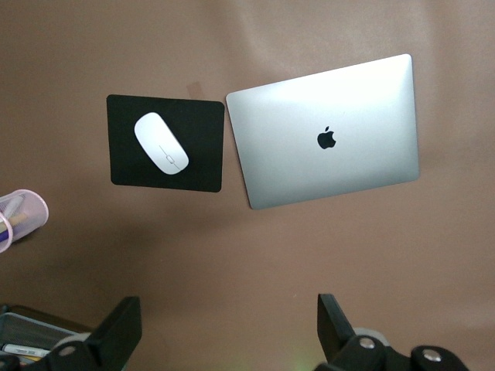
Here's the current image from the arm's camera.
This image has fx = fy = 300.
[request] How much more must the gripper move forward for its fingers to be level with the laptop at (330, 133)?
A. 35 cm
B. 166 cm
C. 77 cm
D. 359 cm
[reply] A
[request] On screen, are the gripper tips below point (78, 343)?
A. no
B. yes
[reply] A
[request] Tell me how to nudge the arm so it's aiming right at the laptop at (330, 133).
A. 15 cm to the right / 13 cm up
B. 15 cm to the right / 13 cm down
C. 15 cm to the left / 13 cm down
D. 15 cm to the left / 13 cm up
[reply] A
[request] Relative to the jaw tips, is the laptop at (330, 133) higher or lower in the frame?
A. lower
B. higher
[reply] B
